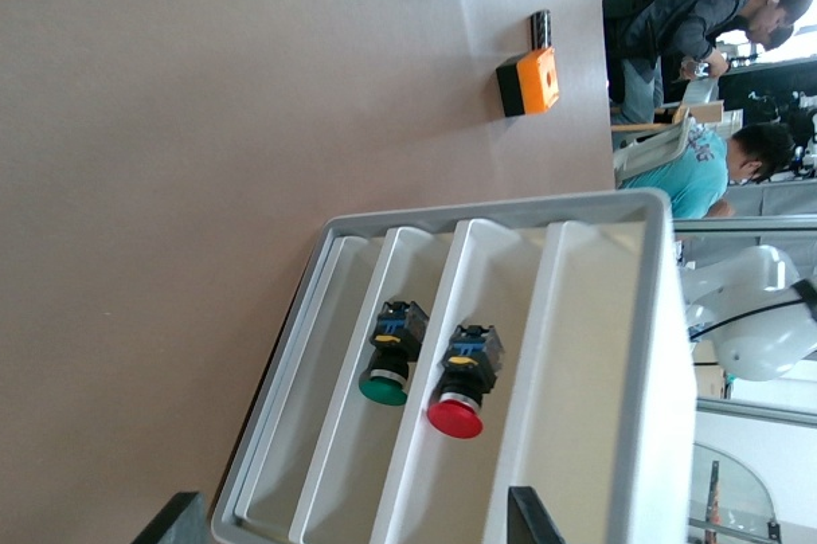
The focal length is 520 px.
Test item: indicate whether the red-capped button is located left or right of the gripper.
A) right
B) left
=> A)
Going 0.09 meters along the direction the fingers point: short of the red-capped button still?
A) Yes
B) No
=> A)
